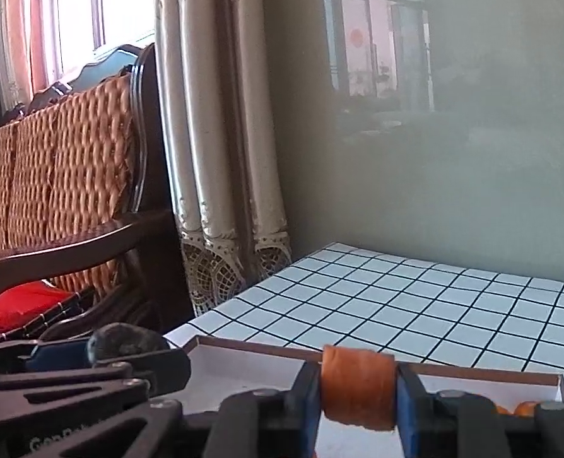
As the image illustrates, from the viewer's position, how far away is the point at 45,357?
7.41 inches

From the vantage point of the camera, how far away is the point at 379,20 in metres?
0.631

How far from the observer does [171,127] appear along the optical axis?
2.514ft

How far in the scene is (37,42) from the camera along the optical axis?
1.722m

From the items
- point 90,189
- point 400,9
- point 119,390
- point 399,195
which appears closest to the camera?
point 119,390

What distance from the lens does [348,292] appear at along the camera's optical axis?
0.593m

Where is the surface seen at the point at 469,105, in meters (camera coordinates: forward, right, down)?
(0.576, 0.242, -0.169)

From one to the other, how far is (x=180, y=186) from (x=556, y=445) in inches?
30.22

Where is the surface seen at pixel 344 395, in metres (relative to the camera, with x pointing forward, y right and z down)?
(0.121, 0.016, 0.045)

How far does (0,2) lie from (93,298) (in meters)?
1.584

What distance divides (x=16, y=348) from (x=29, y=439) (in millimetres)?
100

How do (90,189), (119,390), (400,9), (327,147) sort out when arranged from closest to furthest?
(119,390), (400,9), (327,147), (90,189)

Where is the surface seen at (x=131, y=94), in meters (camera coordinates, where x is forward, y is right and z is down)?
(0.874, -0.303, -0.265)

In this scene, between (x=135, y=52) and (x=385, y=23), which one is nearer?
(x=385, y=23)

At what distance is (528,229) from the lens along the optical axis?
560 mm

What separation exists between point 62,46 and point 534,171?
1791 millimetres

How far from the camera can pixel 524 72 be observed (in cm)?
51.1

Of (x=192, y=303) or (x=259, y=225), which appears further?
(x=192, y=303)

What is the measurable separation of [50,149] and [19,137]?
1.338ft

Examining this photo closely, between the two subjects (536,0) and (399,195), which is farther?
(399,195)

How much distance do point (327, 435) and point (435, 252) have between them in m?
0.395

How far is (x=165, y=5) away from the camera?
0.712 metres

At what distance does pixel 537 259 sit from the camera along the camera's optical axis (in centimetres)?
55.7
